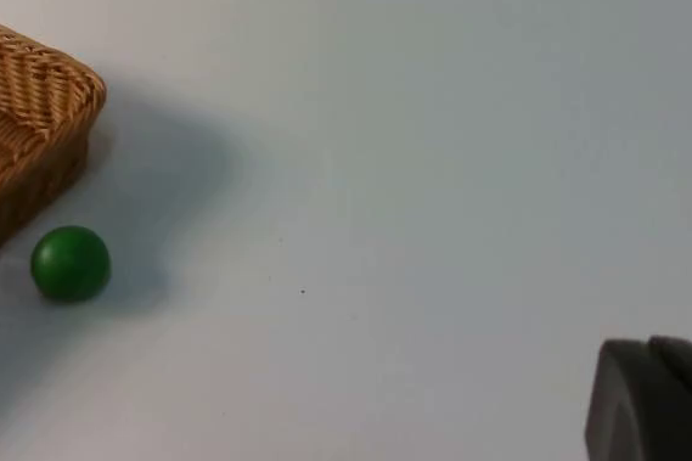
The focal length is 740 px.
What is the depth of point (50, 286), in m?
0.44
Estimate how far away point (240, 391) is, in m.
0.42
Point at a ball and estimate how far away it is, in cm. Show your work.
Location: (69, 259)
Endpoints: (70, 226), (70, 302)
Span in the image = 302 - 226 = 76 px
Actual span ~ 4.5 cm
Depth = focal length * actual span / span in the image = 740 * 4.5 / 76 = 43.8 cm
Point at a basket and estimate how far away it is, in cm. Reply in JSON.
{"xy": [40, 101], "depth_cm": 53.3}
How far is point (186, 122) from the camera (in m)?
0.56
